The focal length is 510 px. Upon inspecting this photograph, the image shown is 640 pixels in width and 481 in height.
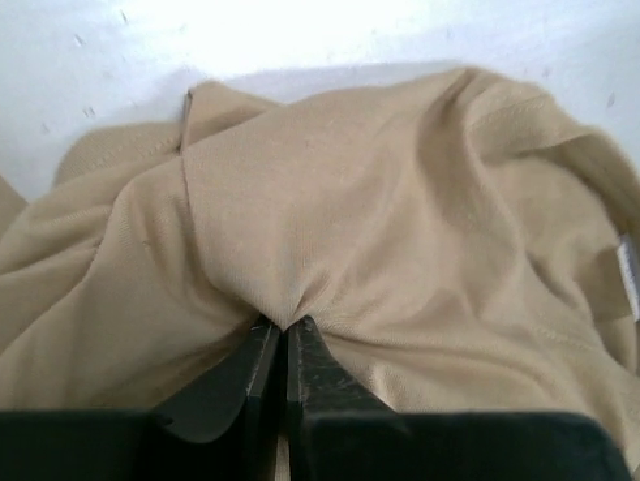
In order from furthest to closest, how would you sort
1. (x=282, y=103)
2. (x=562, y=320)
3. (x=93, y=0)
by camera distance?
(x=562, y=320) → (x=282, y=103) → (x=93, y=0)

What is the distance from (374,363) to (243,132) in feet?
0.25

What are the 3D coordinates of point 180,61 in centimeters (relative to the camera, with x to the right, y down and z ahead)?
(-4.2, -5.4, 15.5)

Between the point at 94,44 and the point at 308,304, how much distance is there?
0.316 ft

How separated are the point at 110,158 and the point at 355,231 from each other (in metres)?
0.07

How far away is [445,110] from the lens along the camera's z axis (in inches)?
6.68

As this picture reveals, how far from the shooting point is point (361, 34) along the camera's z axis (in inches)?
6.77

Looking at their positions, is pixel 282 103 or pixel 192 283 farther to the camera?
pixel 282 103

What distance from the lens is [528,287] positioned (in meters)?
0.18

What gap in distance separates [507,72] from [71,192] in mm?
155

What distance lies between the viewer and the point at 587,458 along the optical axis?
0.03 meters

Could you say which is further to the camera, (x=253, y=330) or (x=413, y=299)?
(x=413, y=299)

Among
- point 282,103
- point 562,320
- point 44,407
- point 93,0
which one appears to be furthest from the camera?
point 562,320

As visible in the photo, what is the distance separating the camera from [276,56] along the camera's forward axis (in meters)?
0.16

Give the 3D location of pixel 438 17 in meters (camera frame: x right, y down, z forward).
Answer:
(0.041, -0.076, 0.180)

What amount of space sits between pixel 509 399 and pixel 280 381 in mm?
77

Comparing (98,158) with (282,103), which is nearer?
(98,158)

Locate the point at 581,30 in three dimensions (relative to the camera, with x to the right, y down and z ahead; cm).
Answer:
(9.9, -7.9, 19.9)

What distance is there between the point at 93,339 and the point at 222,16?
102mm

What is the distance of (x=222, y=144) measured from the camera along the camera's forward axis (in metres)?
0.14

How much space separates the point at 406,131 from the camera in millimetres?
165

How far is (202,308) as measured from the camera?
0.14 metres

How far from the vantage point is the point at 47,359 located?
0.12 m
